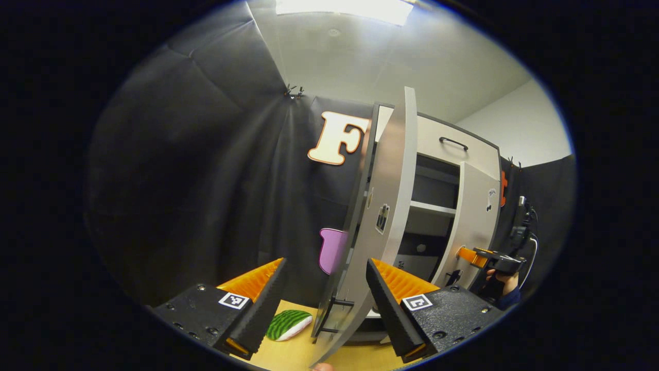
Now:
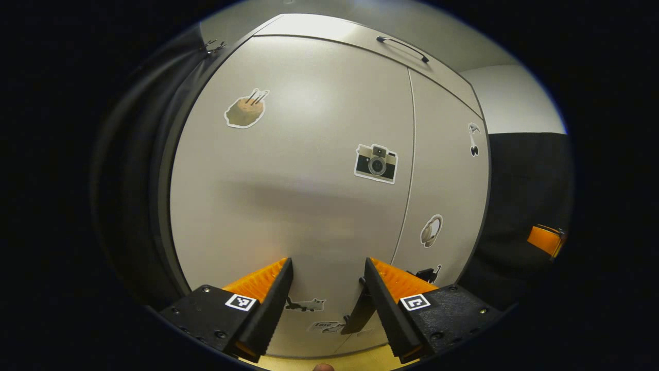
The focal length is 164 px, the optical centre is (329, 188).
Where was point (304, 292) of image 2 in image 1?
hidden
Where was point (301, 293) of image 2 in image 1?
hidden
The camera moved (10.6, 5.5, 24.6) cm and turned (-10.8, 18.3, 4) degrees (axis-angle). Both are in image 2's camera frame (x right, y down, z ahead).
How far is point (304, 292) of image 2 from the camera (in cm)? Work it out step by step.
Match in image 1: hidden, so can't triangulate
Estimated depth ≈ 14.4 cm
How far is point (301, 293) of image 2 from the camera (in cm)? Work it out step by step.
Match in image 1: hidden, so can't triangulate
Estimated depth ≈ 14.3 cm
